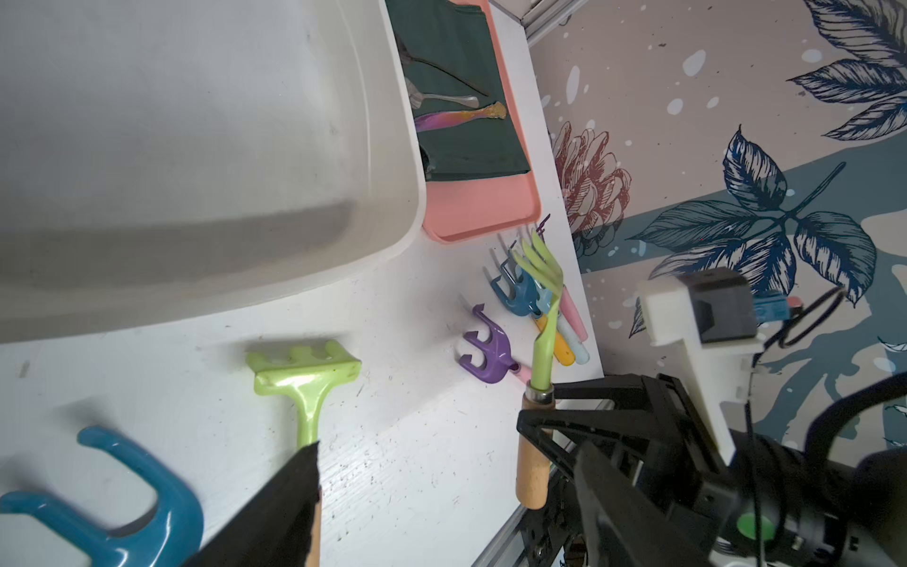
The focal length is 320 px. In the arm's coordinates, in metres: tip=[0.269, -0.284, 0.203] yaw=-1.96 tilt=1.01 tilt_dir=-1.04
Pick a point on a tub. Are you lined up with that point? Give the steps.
Tub: pixel (171, 123)
Spot straight below the gripper: (262, 408)
Error right in the picture ≈ -0.082 m
Error up in the picture ≈ 0.175 m
Picture right, in the arm's axes = (cos(yaw), sin(yaw)) = (cos(-1.96), sin(-1.96)) = (-0.379, -0.925)
Picture up, in the arm's axes = (-sin(yaw), cos(yaw)) = (0.925, -0.379)
Move = error right * picture right + error up * picture up = -0.082 * (-0.379, -0.925) + 0.175 * (0.925, -0.379) = (0.193, 0.010) m
Target = tip + move = (0.269, -0.284) + (0.193, 0.010) = (0.462, -0.274) m
Distance to move = sqrt(0.193^2 + 0.010^2) = 0.193 m
Lined up (within 0.02 m)? 0.193 >= 0.02, so no
